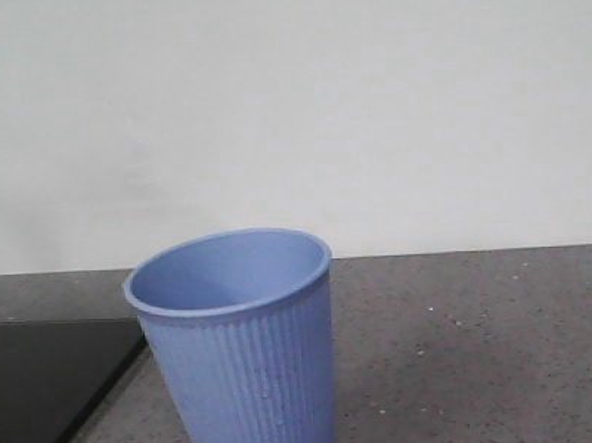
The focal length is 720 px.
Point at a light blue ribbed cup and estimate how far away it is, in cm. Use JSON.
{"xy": [235, 315], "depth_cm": 25.4}
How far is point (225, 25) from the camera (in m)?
0.501
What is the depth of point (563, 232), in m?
0.532
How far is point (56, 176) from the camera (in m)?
0.566
